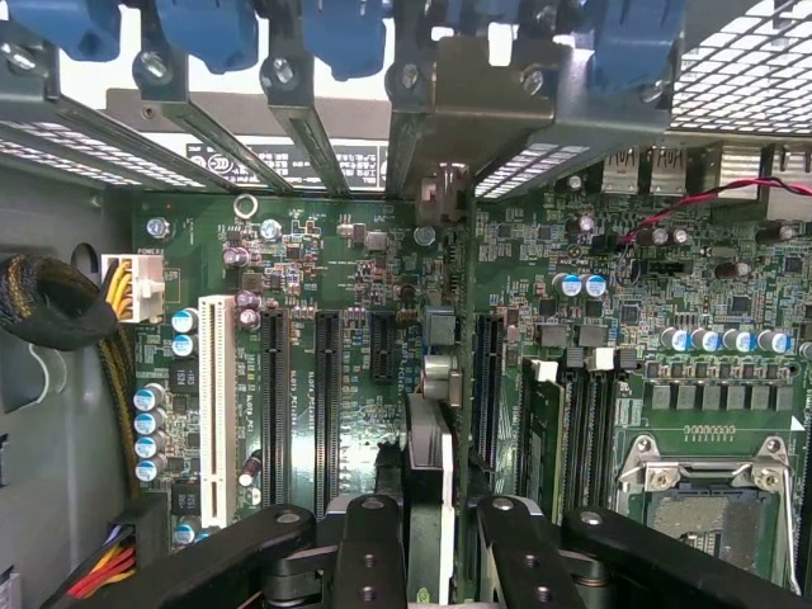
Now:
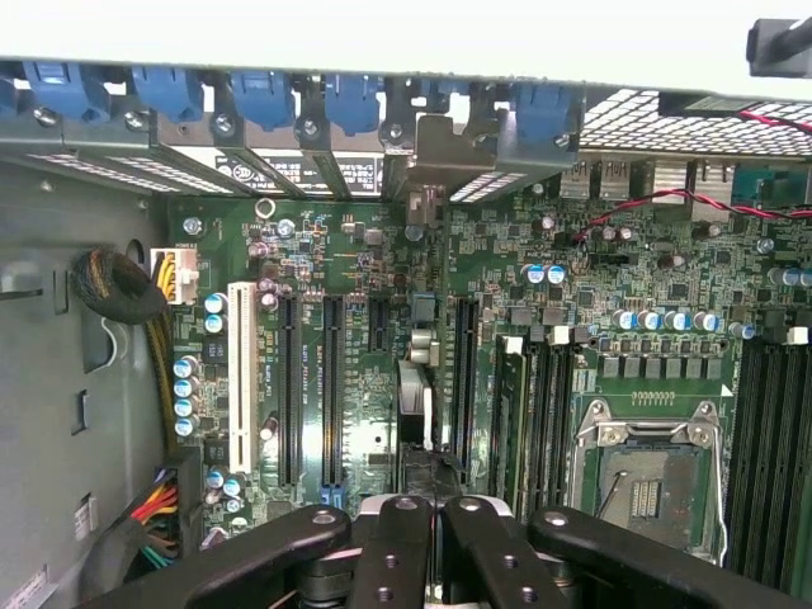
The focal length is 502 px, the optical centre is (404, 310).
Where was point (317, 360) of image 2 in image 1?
[308, 389]
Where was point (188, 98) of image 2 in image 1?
[88, 15]
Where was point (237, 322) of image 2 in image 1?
[210, 344]
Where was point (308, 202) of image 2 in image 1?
[298, 199]
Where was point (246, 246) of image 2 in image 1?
[222, 252]
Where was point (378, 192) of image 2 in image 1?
[382, 186]
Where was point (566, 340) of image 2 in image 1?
[610, 365]
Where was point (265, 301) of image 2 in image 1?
[245, 318]
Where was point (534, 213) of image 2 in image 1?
[569, 213]
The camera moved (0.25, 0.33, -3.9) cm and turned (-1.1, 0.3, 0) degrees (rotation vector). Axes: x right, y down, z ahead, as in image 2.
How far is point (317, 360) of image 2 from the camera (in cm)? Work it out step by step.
Match in image 1: (308, 389)
Lens distortion: small
Corrected for the turn = (308, 389) rotated by (1.1, -0.3, 0) degrees = (306, 379)
Disparity in y = 379 − 360 = 19 px
Pixels from centre = 379 − 310 = 69 px
Depth = (focal length × move down − pixels from centre × move ahead) / disparity = (502 × 0.33 − 69 × (-3.9)) / 19 = (165.66 − (-269.1)) / 19 = 434.76 / 19 = 22.9 cm
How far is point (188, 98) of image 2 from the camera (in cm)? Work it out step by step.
Match in image 1: (88, 15)
Lens distortion: small
Corrected for the turn = (88, 15) rotated by (1.1, -0.3, 0) degrees = (81, 1)
Disparity in x = 81 − 188 = -107 px
Pixels from centre = 81 − 404 = -323 px
Depth = (focal length × move right − pixels from centre × move ahead) / disparity = (502 × 0.25 − (-323) × (-3.9)) / (-107) = (125.5 − 1259.7) / (-107) = -1134.2 / (-107) = 10.6 cm
